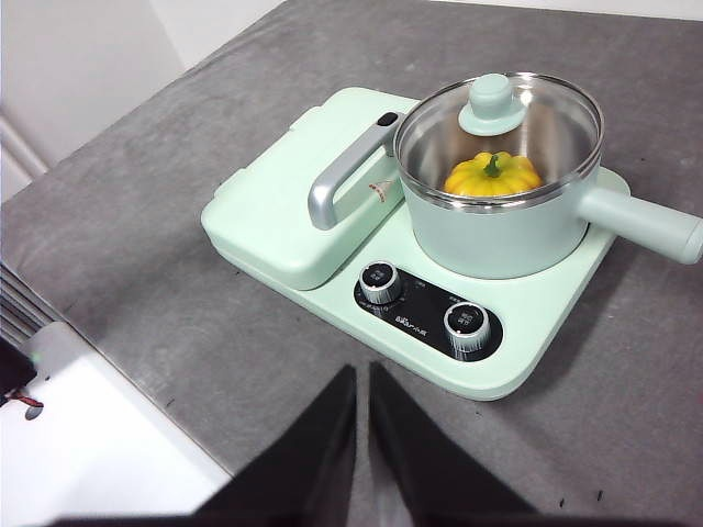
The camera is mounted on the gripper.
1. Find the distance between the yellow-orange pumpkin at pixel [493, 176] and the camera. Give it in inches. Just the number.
16.2
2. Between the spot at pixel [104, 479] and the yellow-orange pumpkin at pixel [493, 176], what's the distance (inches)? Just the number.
16.9
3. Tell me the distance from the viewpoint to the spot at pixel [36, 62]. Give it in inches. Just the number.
50.7
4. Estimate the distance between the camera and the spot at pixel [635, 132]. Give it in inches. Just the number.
21.9
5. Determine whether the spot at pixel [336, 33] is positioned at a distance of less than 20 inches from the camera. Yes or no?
No
